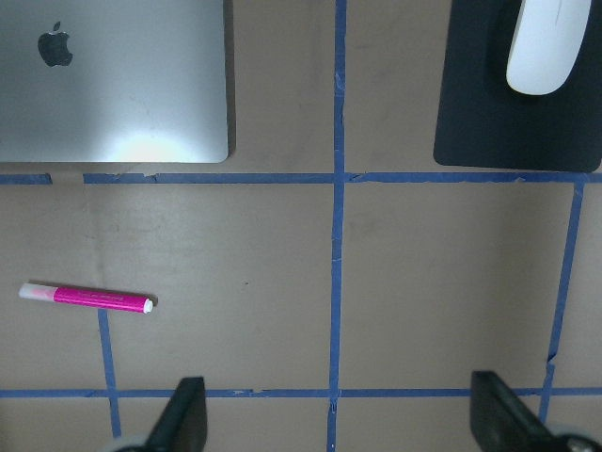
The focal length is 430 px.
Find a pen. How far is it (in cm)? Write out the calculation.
Position in the image: (86, 297)
Endpoints: (20, 289), (154, 305)
Apparent size = √((154 - 20)² + (305 - 289)²) = 135 px
Real size ≈ 13.9 cm
Depth = focal length · real size / apparent size = 430 · 13.9 / 135 = 44.3 cm
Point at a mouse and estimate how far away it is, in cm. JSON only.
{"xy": [549, 48], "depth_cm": 38.6}
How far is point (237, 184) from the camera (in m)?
0.428
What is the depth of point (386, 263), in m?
0.449
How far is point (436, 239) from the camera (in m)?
0.444
